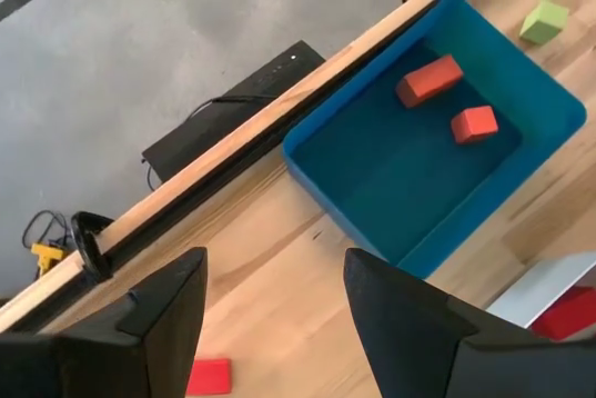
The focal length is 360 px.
To aim at the red bar block at (475, 127), where should the TCP go, across and up or down? (Unit: centimetres) Answer in JSON. Use signs: + is right and down. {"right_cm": 23.1, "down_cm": -0.1}
Suppose you drive the end effector forward by 40cm. Would you still come up short of the blue rectangular bin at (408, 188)? Answer in JSON. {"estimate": false}
In the direction the gripper is pointing, how far off is the red bar block at (475, 127)? (Unit: centimetres) Answer in JSON. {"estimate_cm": 29.3}
Camera view: the blue rectangular bin left or right of the gripper? Answer in JSON. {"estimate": "right"}
